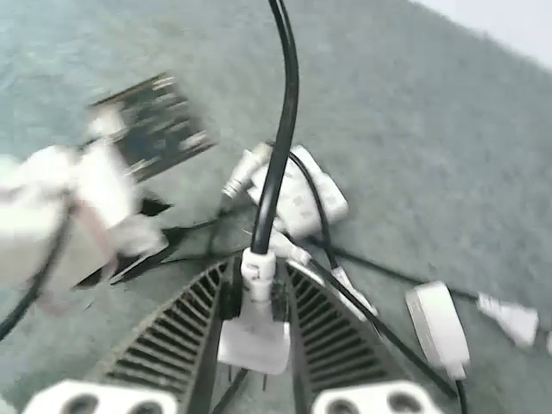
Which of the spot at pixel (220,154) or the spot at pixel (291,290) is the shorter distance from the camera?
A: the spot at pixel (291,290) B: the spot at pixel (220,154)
A
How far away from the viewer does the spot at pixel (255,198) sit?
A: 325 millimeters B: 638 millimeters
A
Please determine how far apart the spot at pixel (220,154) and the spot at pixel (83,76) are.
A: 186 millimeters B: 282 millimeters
A
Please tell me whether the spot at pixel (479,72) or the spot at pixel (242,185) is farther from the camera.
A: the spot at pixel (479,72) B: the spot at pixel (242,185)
A
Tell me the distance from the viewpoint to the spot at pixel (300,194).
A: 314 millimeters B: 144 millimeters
A
